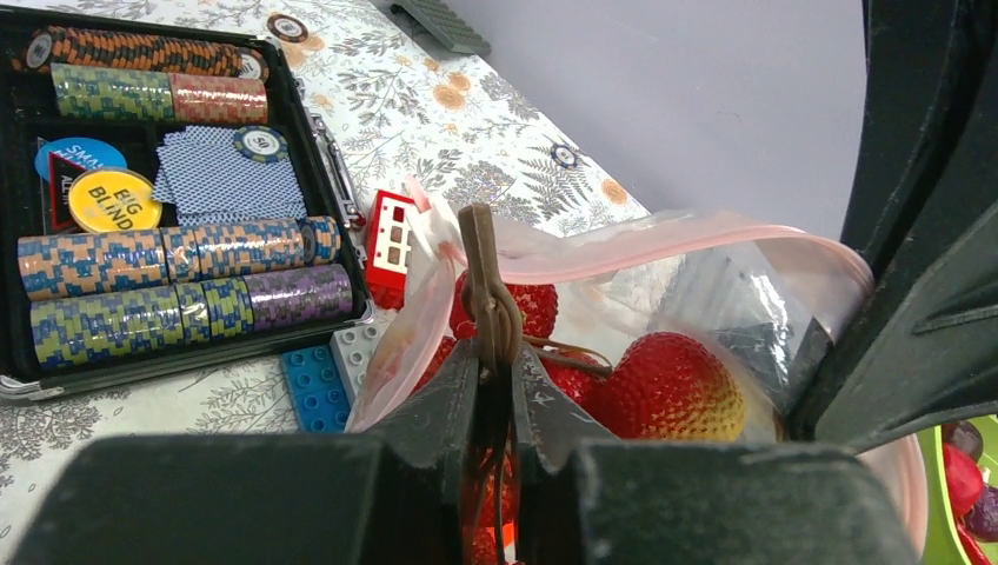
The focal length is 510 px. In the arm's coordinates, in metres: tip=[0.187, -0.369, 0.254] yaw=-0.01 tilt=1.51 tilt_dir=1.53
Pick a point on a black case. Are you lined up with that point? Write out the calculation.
Black case: pixel (30, 123)
Spot straight below the gripper: (348, 495)
Gap right in the image ≈ -0.246 m
Gap up in the image ≈ 0.212 m
Image right, in the arm's axes = (cos(yaw), sin(yaw)) = (cos(-0.01), sin(-0.01)) = (1.000, -0.010)
Image up, in the arm's axes = (-sin(yaw), cos(yaw)) = (0.010, 1.000)
Move = gap right * image right + gap up * image up = -0.246 * (1.000, -0.010) + 0.212 * (0.010, 1.000) = (-0.244, 0.214) m
Target = tip + move = (0.187, -0.369) + (-0.244, 0.214) = (-0.057, -0.155) m
Length of the move = sqrt((-0.244)^2 + 0.214^2) = 0.325 m
Lined up (within 0.02 m)? 0.325 >= 0.02, so no
